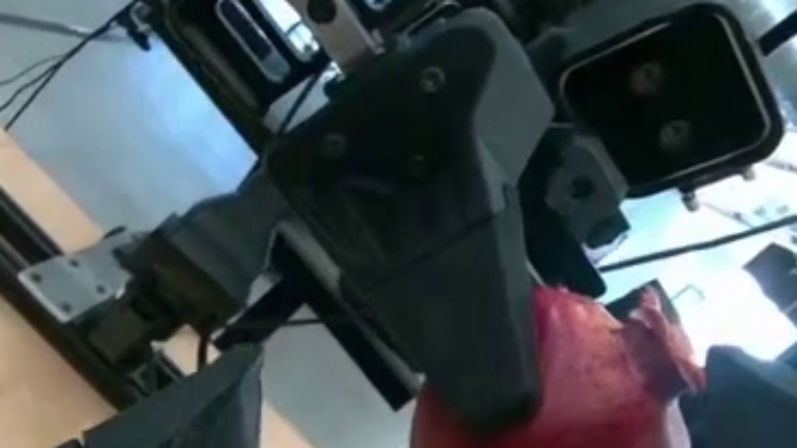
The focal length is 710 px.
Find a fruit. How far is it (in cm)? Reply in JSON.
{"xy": [552, 438], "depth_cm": 10.7}
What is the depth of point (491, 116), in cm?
14.2
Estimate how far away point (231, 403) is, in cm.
9.1
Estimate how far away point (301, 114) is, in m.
0.169
